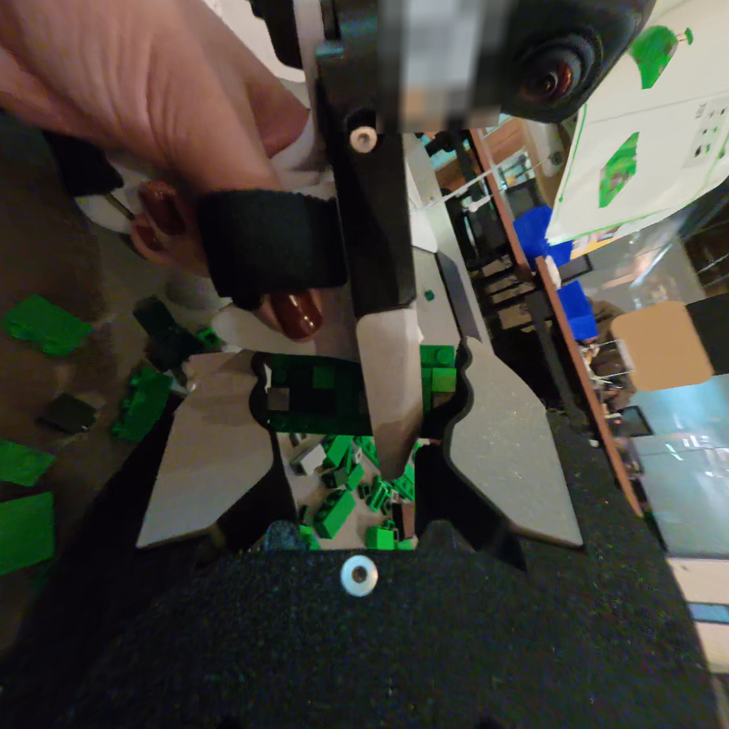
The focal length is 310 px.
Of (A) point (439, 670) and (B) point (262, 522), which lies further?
(B) point (262, 522)

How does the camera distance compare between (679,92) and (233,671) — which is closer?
(233,671)

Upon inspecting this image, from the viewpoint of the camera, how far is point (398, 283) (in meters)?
0.072

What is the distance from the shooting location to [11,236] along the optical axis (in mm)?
94

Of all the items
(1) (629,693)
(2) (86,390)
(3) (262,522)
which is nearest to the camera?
(1) (629,693)

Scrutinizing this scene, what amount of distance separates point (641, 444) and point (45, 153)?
160.54 inches

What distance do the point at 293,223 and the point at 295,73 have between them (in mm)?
300

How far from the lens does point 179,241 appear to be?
0.092 metres

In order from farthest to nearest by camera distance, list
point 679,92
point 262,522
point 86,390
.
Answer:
1. point 679,92
2. point 86,390
3. point 262,522

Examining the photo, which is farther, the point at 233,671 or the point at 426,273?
the point at 426,273

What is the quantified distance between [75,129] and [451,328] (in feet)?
1.268

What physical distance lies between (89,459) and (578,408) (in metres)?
1.742

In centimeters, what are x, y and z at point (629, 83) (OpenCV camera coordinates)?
(22.2, -23.5, 25.6)

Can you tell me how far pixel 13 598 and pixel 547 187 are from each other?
18.02 inches

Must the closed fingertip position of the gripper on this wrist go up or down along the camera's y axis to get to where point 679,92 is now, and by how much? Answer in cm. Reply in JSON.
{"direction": "up", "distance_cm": 23.0}

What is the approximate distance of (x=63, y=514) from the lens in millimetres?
86

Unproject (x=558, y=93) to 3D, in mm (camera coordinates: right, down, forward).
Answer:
(69, -96, 108)

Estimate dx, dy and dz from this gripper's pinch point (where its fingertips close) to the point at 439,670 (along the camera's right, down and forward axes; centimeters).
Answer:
(1.1, 5.0, -10.4)

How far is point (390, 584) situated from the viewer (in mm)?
49

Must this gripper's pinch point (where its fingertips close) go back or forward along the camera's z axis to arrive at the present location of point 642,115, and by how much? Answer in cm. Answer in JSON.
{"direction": "forward", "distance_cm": 12.8}

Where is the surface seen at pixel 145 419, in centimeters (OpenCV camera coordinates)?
(-7.3, 1.8, 10.2)

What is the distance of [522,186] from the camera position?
220.1cm

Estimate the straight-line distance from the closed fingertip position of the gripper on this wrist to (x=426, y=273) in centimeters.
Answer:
29.0

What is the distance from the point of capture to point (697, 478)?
2761mm

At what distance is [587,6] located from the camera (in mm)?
87

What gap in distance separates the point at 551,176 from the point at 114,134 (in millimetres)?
385

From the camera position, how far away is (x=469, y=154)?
5.872 feet
